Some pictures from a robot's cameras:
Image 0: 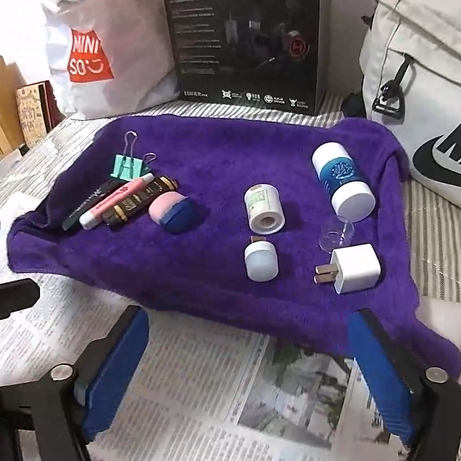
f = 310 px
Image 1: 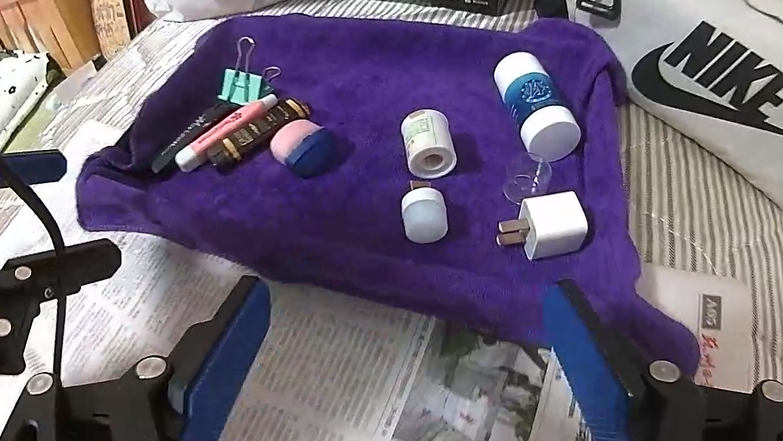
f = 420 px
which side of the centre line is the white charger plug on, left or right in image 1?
right
